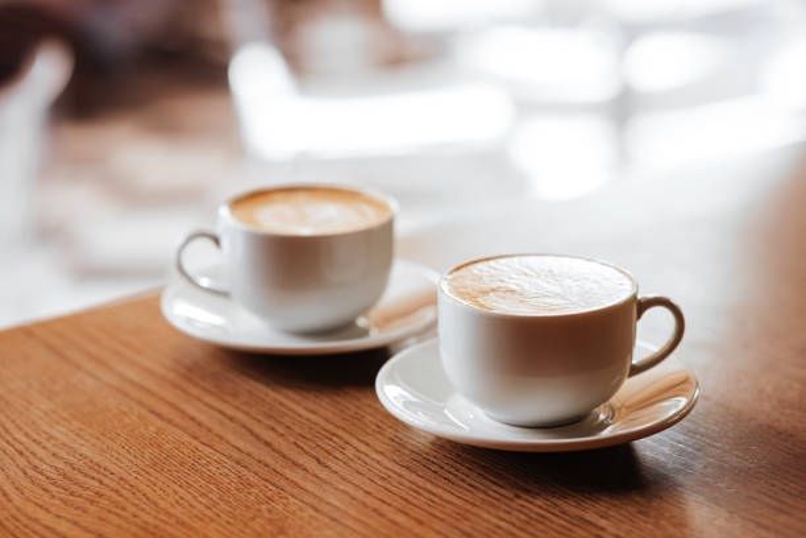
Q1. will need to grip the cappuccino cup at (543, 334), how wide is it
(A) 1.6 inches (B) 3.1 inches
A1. B

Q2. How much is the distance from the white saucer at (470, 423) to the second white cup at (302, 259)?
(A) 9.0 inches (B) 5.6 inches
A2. B

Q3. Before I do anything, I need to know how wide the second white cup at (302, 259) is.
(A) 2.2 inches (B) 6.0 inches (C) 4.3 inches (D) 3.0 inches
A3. D

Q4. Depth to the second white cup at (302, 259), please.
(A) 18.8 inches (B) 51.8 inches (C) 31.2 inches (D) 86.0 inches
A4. C

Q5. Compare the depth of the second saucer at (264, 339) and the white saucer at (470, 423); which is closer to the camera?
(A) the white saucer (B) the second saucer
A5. A

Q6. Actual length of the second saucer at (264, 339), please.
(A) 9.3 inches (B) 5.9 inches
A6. B

